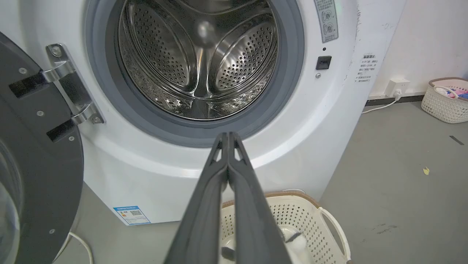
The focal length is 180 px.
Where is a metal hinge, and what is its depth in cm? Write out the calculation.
Pixel: (62, 73)
Edges: (45, 48), (84, 121)
Apparent size = sqrt((84 - 45)^2 + (121 - 48)^2) = 83 px
Real size: about 11.8 cm
Depth = focal length * real size / apparent size = 180 * 11.8 / 83 = 25.6 cm
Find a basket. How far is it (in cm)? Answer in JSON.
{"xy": [298, 212], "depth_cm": 48.7}
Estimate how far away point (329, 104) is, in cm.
32.6
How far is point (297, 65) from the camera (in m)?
0.291
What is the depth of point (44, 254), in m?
0.268
